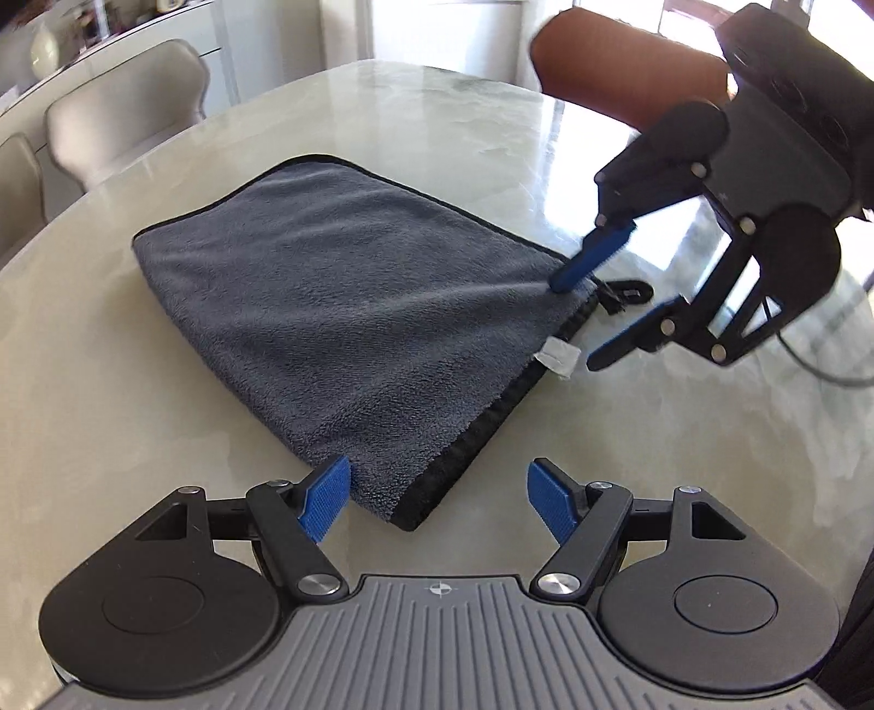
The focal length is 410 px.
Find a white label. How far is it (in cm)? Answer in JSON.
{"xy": [556, 355], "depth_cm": 19.6}
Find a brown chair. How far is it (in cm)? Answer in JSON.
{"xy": [617, 59], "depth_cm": 59.4}
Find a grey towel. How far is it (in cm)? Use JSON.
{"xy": [349, 305], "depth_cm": 20.0}
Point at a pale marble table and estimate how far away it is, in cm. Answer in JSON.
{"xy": [110, 410], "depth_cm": 16.8}
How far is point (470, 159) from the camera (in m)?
0.312
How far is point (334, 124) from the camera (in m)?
0.362
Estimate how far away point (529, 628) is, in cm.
4.8
